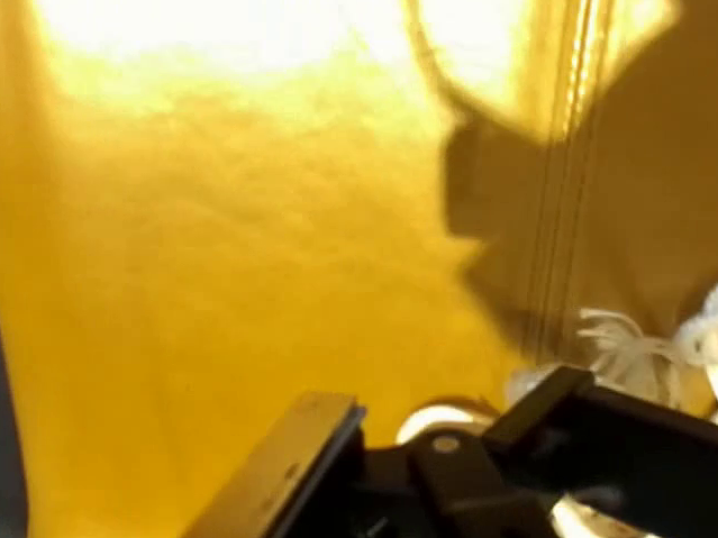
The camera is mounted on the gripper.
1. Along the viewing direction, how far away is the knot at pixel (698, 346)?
Roughly 0.258 m from the viewpoint.
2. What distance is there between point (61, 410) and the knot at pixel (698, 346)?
I get 0.248 m.
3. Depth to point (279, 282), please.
Looks like 0.302 m.
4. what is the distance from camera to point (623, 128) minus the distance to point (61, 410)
Looks like -0.097 m.
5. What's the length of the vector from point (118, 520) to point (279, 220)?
That's roughly 0.157 m.
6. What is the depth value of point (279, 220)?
Close to 0.294 m.
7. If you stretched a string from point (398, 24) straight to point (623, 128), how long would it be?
Estimated: 0.076 m.
